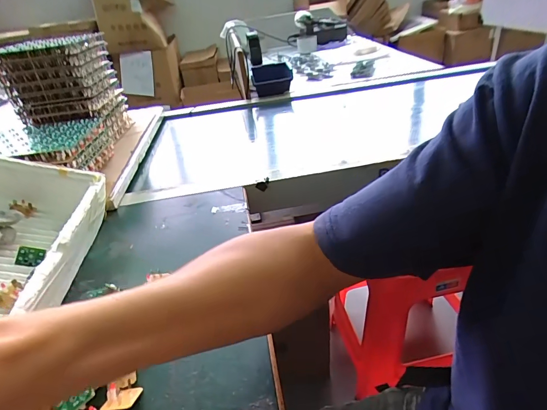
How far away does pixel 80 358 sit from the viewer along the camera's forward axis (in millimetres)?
164

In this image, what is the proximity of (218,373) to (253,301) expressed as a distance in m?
0.11

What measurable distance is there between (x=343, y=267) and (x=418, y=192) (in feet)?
0.28

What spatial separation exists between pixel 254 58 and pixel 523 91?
1.08 meters

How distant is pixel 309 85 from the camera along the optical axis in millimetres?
1120

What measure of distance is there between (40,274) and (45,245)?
12.7 cm

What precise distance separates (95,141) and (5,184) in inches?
6.11

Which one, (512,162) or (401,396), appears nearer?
(512,162)

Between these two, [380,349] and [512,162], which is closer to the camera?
[512,162]

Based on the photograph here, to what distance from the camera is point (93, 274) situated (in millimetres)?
453

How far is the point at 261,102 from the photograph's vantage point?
0.97m

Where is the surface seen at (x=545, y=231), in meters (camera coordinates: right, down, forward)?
(0.166, 0.016, 0.211)

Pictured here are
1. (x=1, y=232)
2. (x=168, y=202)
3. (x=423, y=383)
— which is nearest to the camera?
(x=1, y=232)

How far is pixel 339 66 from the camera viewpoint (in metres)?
1.24

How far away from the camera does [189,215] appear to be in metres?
0.51

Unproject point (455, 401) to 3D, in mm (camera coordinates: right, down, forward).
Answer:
(196, 211, 374)

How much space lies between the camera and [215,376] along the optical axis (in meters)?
0.31

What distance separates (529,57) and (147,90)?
86.87 inches

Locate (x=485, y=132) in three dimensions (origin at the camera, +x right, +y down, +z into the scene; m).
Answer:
(0.137, -0.047, 0.224)

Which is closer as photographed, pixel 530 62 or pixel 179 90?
pixel 530 62

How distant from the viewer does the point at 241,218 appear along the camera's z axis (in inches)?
19.53

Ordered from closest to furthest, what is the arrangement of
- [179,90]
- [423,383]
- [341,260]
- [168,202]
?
[341,260] → [423,383] → [168,202] → [179,90]

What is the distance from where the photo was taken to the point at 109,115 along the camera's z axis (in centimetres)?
72.0
